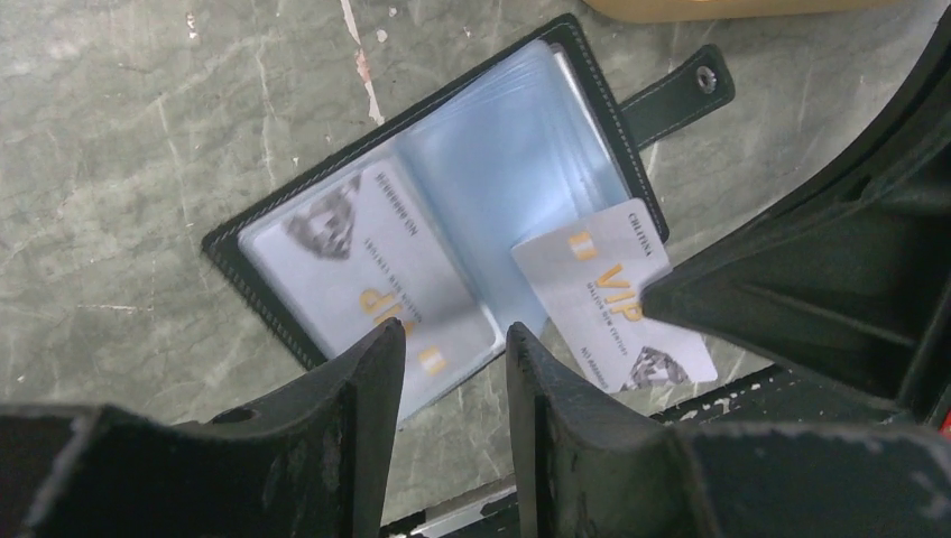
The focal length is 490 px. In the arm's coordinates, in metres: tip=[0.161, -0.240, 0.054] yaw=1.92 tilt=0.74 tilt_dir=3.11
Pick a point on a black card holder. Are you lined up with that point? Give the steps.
Black card holder: at (560, 33)
Spot straight below the gripper: (426, 298)
Error right in the picture ≈ 0.053 m
Error up in the picture ≈ 0.100 m
Picture right, in the arm's axes = (cos(yaw), sin(yaw)) = (cos(1.92), sin(1.92)) = (-0.342, 0.940)
Picture up, in the arm's axes = (-sin(yaw), cos(yaw)) = (-0.940, -0.342)
Move = error right × picture right + error up × picture up = 0.053 × (-0.342, 0.940) + 0.100 × (-0.940, -0.342) = (-0.112, 0.016) m
Goal = tip + move = (0.161, -0.240) + (-0.112, 0.016) = (0.049, -0.224) m
Distance to move = √((-0.112)² + 0.016²) = 0.113 m
Lined up (within 0.02 m)? 0.113 ≥ 0.02, so no
